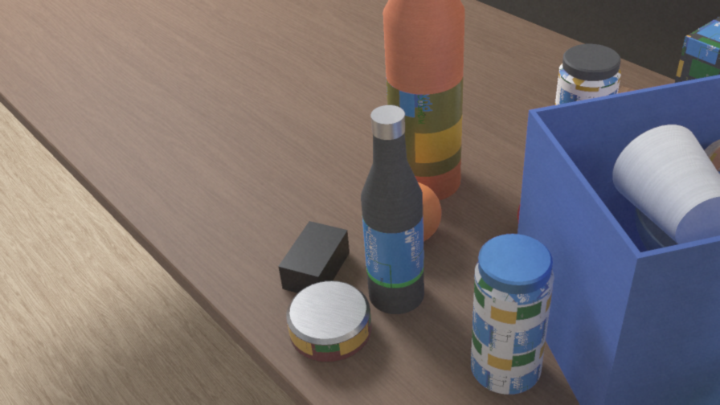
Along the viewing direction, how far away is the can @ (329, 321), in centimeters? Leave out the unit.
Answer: 76.8
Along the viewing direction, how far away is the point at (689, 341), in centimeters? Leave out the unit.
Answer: 63.1
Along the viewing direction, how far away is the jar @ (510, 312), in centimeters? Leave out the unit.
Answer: 65.3
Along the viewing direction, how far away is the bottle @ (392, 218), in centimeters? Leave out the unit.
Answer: 73.1
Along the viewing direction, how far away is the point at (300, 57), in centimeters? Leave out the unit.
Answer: 124.8
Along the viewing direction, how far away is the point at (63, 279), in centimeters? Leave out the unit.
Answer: 201.5
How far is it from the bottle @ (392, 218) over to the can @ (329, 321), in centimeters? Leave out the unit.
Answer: 12.5
